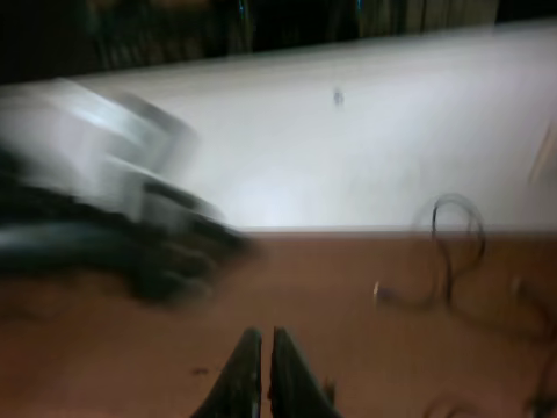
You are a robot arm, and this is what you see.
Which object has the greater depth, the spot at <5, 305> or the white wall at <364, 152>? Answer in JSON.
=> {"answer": "spot at <5, 305>"}
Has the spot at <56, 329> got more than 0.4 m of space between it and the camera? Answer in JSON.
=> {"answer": true}
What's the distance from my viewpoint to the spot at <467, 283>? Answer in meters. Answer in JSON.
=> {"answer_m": 0.728}
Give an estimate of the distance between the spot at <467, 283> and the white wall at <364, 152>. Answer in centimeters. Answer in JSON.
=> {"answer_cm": 32.0}
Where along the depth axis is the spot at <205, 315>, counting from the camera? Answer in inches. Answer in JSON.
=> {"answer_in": 29.8}
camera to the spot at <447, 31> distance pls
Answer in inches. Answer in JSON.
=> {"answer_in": 25.7}
